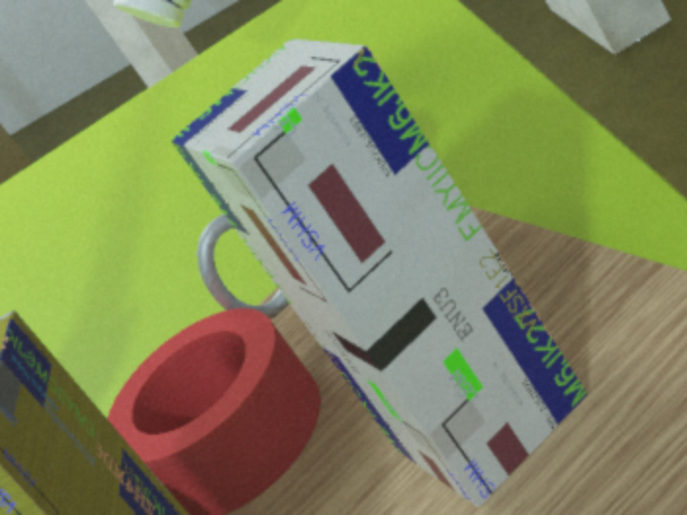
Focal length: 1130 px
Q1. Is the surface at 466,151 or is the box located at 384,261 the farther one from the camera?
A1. Probably the surface at 466,151.

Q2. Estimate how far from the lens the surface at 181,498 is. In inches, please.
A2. Close to 23.7 in.

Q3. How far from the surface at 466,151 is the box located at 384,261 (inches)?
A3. Roughly 12.6 in.

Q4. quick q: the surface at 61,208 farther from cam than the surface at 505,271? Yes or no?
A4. yes

